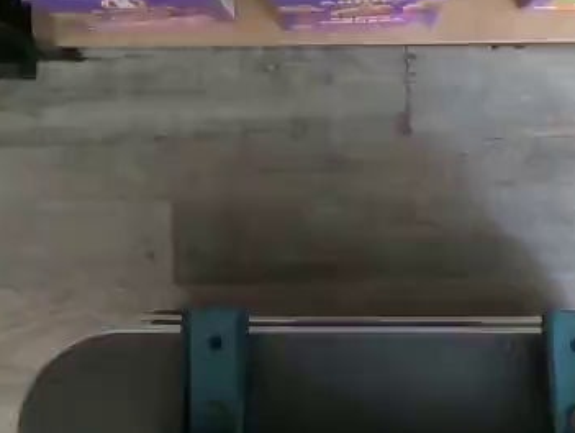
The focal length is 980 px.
the depth at the spot at pixel <464, 314>? (in metres) No need to be exact. Answer: 0.99 meters
i need the depth for the spot at pixel <336, 161>
(in metres) No need to be exact. Answer: 1.00 meters
Range to the spot at pixel <472, 46>? (in metres) No need to be exact. Answer: 0.98 meters
Who is nearer to the camera, the spot at pixel <45, 120> or the spot at pixel <326, 404>? Answer: the spot at pixel <326, 404>
What's the length of the vector from the spot at pixel <51, 118> to the spot at pixel <464, 314>? (in metres) No need to be exact. Answer: 0.46 meters
